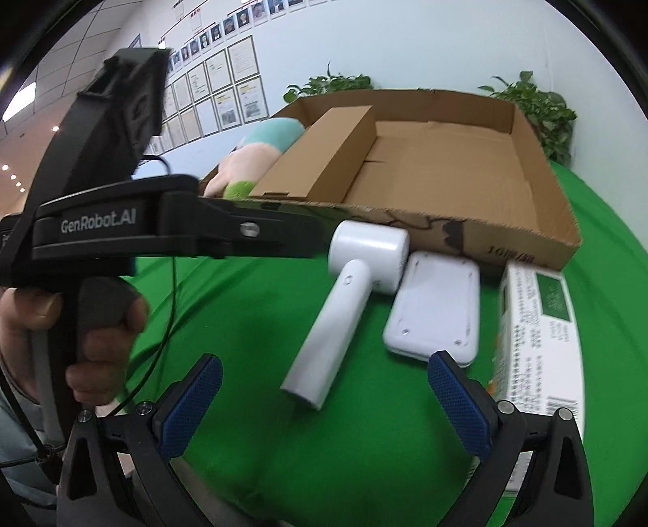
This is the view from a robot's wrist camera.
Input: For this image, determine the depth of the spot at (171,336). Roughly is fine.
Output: ~9 inches.
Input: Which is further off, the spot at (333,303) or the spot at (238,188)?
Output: The spot at (238,188).
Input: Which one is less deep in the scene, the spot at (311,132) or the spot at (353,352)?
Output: The spot at (353,352).
